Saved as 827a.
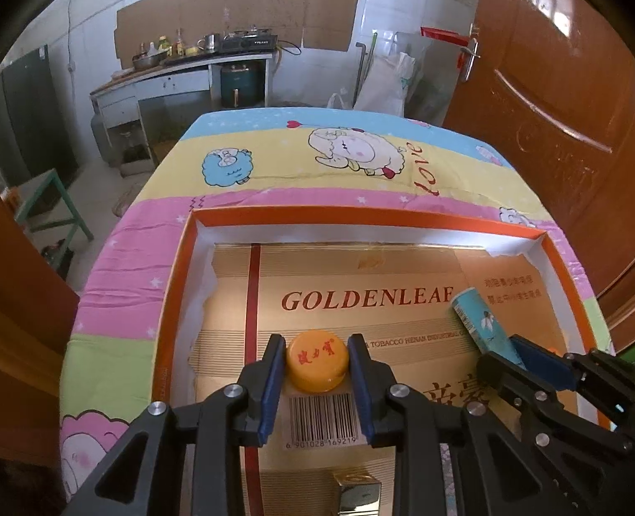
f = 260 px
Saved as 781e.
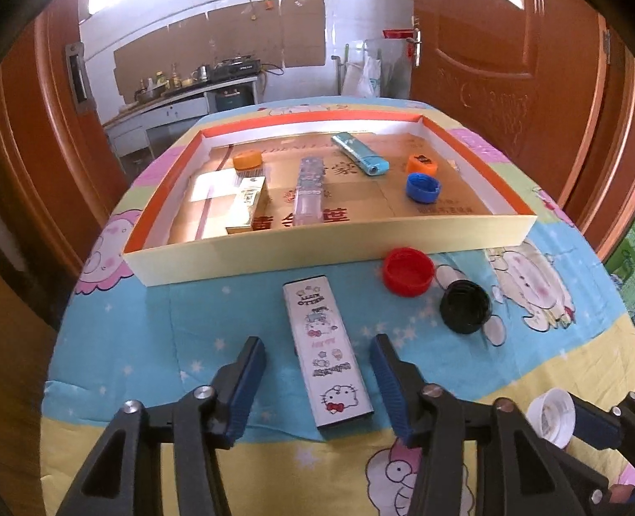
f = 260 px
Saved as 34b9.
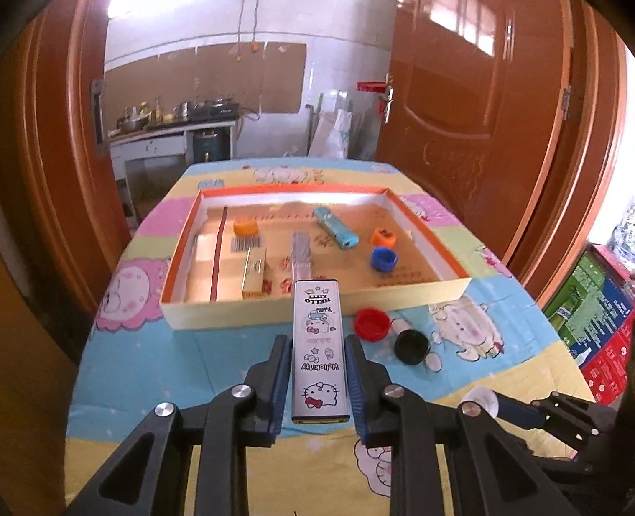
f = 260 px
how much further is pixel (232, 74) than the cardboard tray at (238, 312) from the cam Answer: 141.8 cm
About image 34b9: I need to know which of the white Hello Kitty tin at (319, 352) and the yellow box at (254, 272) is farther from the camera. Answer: the yellow box
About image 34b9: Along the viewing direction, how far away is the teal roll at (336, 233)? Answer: 30.9 cm
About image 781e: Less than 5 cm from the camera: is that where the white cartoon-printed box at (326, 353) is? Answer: no
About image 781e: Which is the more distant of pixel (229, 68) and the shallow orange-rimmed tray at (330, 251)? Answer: pixel (229, 68)
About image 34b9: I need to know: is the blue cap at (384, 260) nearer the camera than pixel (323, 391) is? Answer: no
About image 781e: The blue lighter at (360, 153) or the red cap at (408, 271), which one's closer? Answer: the red cap
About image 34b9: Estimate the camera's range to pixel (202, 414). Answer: 6.6 cm
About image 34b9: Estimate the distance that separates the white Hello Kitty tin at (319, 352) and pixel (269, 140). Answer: 218.3 cm
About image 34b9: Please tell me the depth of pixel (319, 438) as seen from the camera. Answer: 13.6 cm
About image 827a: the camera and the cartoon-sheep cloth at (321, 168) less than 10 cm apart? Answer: no
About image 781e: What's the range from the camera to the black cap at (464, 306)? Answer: 12.1 cm
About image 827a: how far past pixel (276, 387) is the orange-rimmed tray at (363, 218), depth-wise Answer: 7.0 cm
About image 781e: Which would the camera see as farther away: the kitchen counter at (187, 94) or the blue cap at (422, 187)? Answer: the kitchen counter
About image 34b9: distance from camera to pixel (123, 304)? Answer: 19.8 cm
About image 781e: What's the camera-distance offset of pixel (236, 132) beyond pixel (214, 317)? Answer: 15.7 cm
